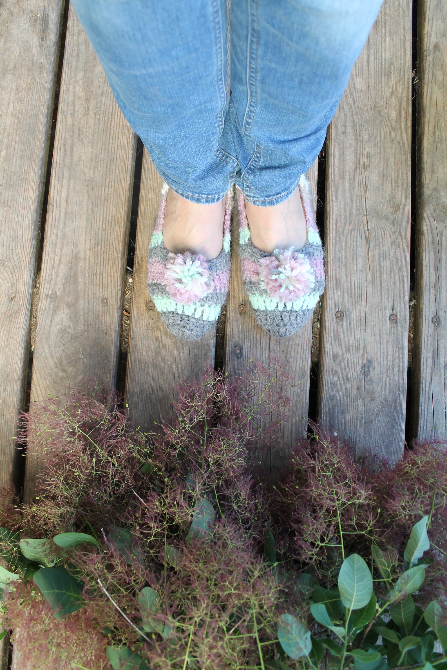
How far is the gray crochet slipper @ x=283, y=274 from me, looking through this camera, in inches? About 22.4 inches.
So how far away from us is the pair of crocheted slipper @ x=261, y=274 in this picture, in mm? About 587 millimetres.
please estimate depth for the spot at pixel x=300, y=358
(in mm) About 638 millimetres.
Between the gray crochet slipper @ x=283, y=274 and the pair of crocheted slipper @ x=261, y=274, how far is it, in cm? About 3.0 centimetres.
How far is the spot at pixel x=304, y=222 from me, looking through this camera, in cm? About 61.5 centimetres.
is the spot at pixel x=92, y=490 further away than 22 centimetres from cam Yep.
